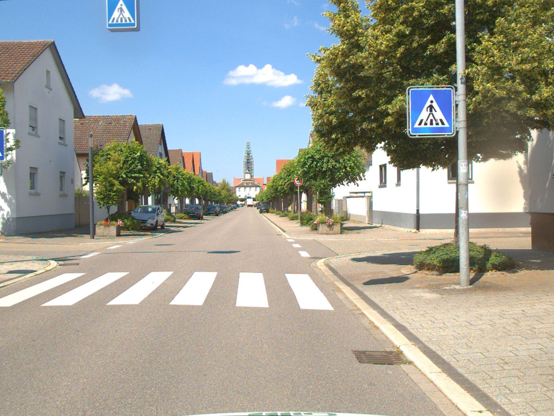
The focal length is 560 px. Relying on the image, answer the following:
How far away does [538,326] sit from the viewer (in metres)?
6.74

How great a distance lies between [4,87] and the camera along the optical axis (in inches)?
986

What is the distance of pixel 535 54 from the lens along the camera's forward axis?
9.30 m

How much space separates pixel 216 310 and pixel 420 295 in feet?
11.1

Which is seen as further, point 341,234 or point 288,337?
point 341,234

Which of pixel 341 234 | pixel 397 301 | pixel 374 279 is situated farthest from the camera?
pixel 341 234

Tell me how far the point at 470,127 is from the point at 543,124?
2.05 meters

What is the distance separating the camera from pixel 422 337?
659cm

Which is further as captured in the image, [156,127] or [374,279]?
[156,127]

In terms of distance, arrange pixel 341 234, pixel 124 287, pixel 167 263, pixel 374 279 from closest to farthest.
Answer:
1. pixel 124 287
2. pixel 374 279
3. pixel 167 263
4. pixel 341 234

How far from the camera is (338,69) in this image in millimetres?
11338

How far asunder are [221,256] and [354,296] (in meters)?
7.47

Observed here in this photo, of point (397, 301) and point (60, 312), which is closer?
point (60, 312)

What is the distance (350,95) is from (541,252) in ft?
21.6

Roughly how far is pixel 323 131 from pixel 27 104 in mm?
18999

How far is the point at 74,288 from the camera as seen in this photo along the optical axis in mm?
10501

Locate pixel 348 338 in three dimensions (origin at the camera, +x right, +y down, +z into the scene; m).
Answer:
(0.84, 1.47, 6.64)

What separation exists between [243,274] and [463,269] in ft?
15.4

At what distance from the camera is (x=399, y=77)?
1097 cm

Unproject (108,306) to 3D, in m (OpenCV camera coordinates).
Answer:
(-2.55, 1.43, 8.42)

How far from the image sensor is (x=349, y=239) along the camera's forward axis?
2398 cm

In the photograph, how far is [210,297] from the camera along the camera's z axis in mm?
9248

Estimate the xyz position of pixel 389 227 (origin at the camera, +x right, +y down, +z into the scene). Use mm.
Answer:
(6151, 1008, 30941)
